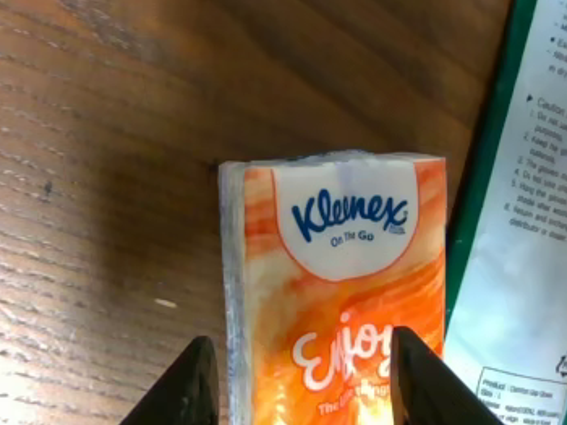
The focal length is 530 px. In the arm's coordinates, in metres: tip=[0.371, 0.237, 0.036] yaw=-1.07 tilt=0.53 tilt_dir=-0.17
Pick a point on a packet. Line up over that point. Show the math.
Packet: pixel (334, 218)
Going straight down, the gripper lands at: (270, 357)
Offset right in the picture ≈ 0.014 m
Offset up in the picture ≈ 0.028 m
Picture right, in the arm's axes = (cos(yaw), sin(yaw)) = (cos(-1.07), sin(-1.07)) = (0.480, -0.877)
Picture up, in the arm's axes = (-sin(yaw), cos(yaw)) = (0.877, 0.480)
Move = offset right * picture right + offset up * picture up = 0.014 * (0.480, -0.877) + 0.028 * (0.877, 0.480) = (0.031, 0.001) m
New position = tip + move = (0.371, 0.237) + (0.031, 0.001) = (0.402, 0.238) m
Length of the move = sqrt(0.031^2 + 0.001^2) = 0.031 m
Lined up to begin with (within 0.02 m)? 0.031 >= 0.02, so no
